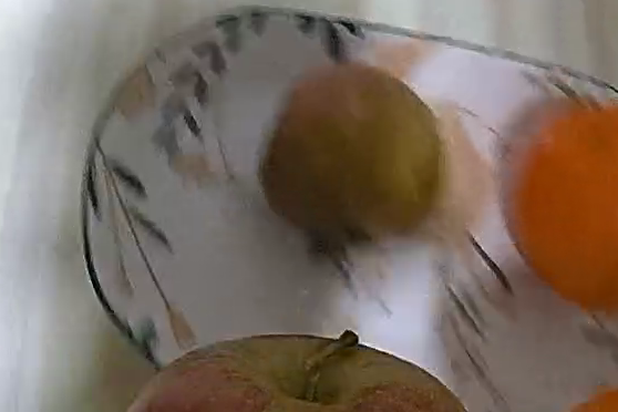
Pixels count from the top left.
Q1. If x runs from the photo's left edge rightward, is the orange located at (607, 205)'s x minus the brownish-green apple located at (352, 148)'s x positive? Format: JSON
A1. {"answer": "yes"}

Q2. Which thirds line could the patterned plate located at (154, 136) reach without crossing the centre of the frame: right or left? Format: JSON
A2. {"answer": "left"}

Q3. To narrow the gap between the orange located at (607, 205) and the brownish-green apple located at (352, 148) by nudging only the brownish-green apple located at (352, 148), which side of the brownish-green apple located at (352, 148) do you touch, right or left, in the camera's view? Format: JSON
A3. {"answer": "left"}

